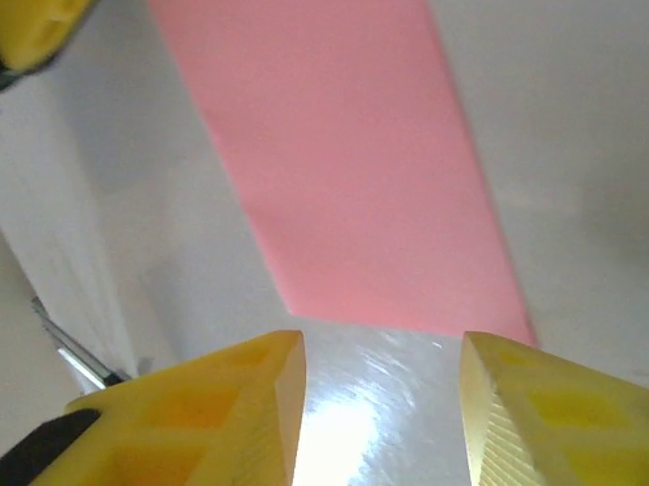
Q1. If we only count the gripper's forward direction, how far is the sheet located at [339, 145] from the fingertips? I need it in m. No need to be exact.
A1. 0.06

Q2. How far left or right of the fingertips is the sheet located at [339, 145]? I need it in m. No need to be exact. Count right as positive.
A2. -0.01

